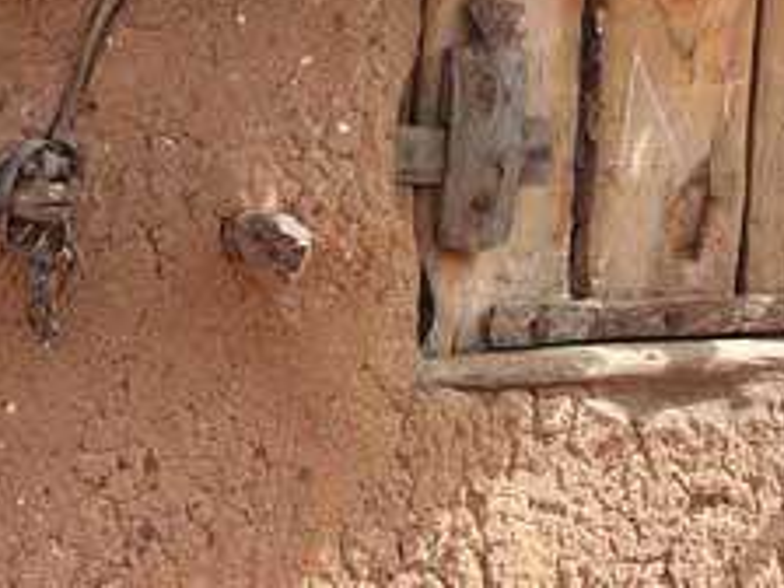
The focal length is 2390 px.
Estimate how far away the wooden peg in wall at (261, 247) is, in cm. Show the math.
Endpoints: (221, 242), (314, 242)
Physical span ≈ 14.7 cm
Span in pixels = 314 − 221 = 93 px
Distance from the camera = focal length × physical span / span in pixels = 2390 × 14.7 / 93 = 377.8 cm
